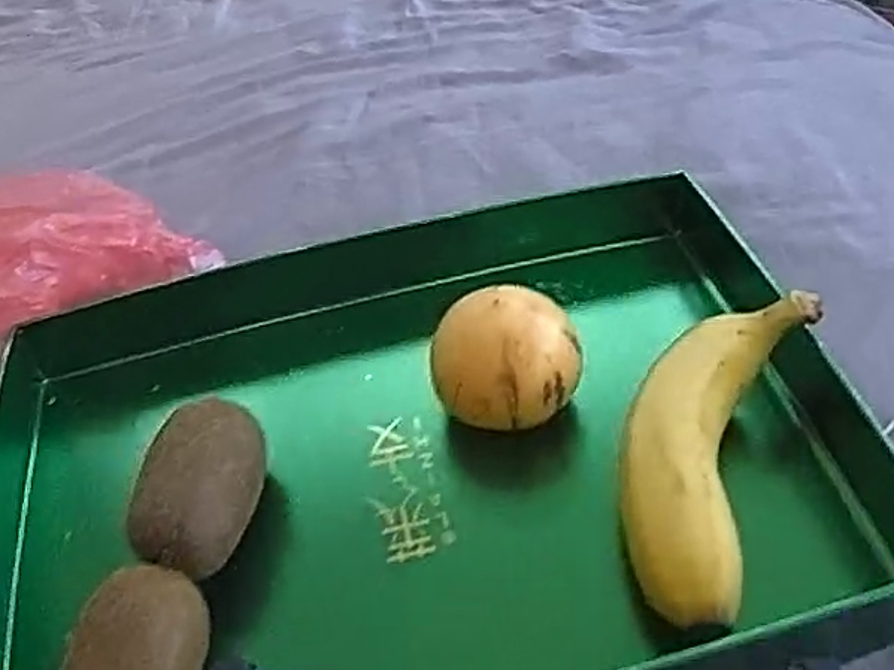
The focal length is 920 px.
To help someone find the banana, should I tell them to look left of the round yellow-orange fruit at (502,354) in the image?
=> no
Which side edge of the frame is the banana closest to: left or right?
=> right
